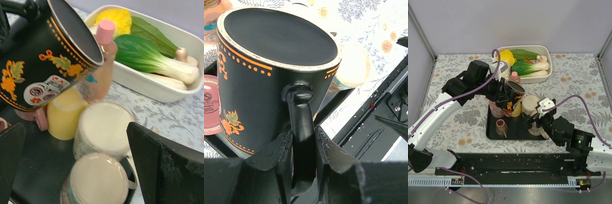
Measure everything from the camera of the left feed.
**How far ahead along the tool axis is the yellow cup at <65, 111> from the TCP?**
About 120 mm

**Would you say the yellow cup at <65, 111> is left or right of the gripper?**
Left

